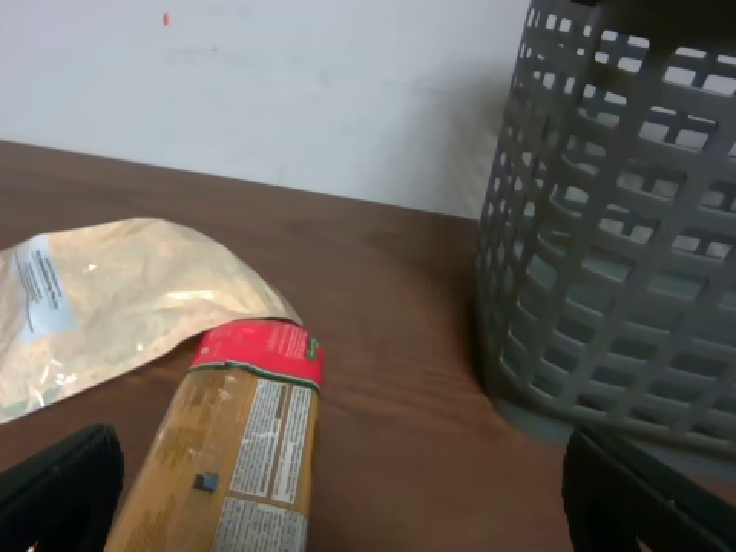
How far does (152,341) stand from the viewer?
310 mm

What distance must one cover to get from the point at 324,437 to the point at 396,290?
0.19 m

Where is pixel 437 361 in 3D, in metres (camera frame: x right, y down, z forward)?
(0.053, 0.066, 0.391)

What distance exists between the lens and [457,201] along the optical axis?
24.94 inches

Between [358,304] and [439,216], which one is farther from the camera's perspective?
[439,216]

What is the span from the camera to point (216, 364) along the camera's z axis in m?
0.29

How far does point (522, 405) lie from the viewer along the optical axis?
0.34m

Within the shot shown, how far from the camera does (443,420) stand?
1.111ft

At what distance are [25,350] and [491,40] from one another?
1.681ft

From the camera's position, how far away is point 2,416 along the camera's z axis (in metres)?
0.26

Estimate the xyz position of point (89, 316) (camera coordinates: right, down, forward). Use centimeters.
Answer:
(-17.8, 2.6, 30.4)

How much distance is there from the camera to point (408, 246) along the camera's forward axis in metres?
0.55

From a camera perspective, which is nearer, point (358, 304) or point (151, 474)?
point (151, 474)

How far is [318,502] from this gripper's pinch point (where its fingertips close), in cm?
19.5

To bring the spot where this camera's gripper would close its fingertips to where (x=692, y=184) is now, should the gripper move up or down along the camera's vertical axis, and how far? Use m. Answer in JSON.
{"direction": "up", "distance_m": 0.073}

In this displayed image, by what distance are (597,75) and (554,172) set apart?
5.1 cm

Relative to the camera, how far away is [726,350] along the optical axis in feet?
0.89

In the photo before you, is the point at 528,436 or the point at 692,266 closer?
the point at 692,266

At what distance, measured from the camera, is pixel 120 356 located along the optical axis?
0.30 meters

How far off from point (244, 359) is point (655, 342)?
0.23 metres

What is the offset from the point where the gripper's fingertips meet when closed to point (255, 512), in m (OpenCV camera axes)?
(-0.043, 0.075, 0.130)

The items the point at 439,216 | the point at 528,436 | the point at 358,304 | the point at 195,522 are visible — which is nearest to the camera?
the point at 195,522

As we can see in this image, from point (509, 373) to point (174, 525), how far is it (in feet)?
0.71

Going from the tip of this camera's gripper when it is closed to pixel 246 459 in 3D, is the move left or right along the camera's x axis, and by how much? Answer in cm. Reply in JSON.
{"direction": "left", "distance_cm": 5.3}

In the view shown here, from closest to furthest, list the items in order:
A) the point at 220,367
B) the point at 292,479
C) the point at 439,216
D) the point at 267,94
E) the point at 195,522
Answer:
the point at 195,522 < the point at 292,479 < the point at 220,367 < the point at 267,94 < the point at 439,216

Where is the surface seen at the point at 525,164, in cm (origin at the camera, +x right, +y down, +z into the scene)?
(9.6, -6.9, 31.5)

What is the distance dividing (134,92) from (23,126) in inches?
5.91
